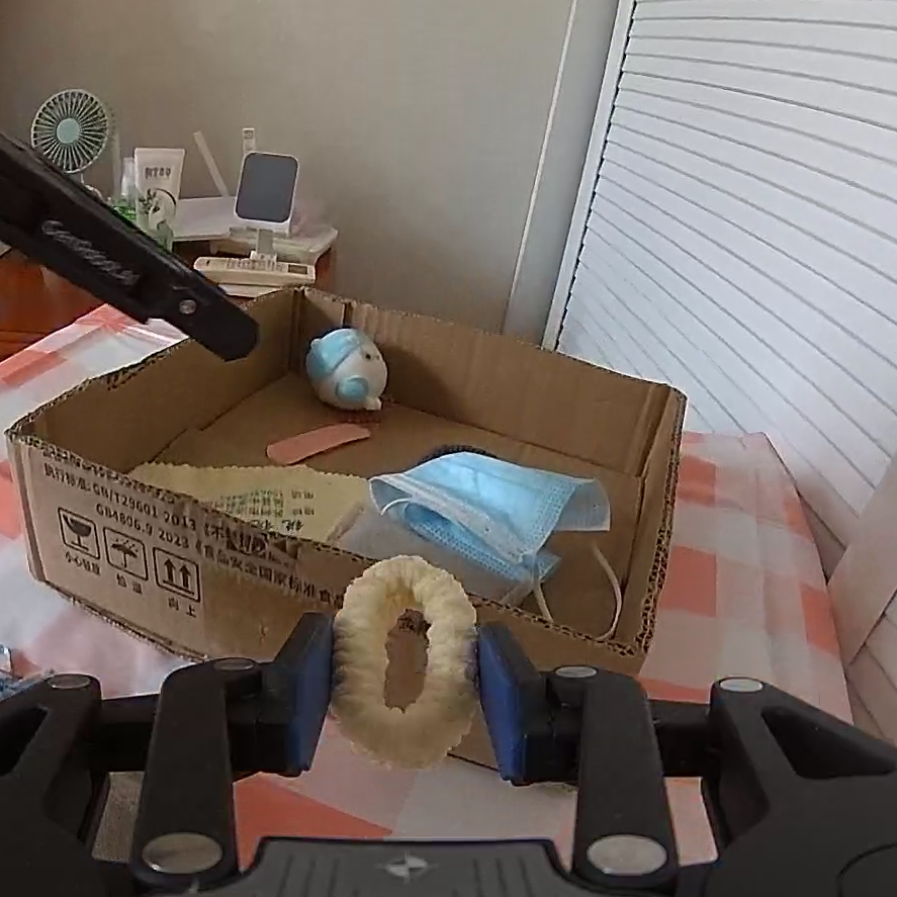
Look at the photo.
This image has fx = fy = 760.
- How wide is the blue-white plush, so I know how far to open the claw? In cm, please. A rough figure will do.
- 5 cm
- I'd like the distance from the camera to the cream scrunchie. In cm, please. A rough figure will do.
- 13 cm
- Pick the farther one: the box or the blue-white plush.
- the blue-white plush
